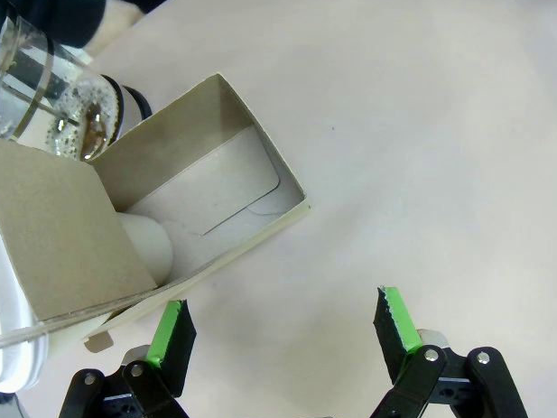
The 3D distance between the spot at [231, 379] and the spot at [532, 352] comes to 26.4cm.
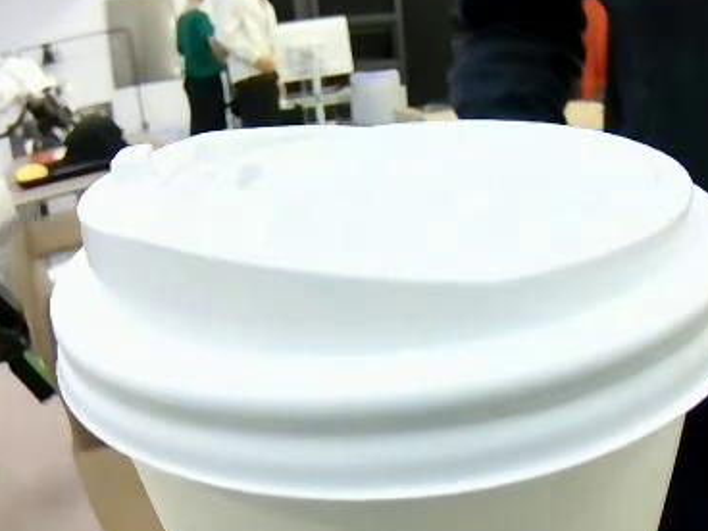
The 3D distance between the spot at [272, 33] and the spot at [93, 95] comes to 238.9cm.
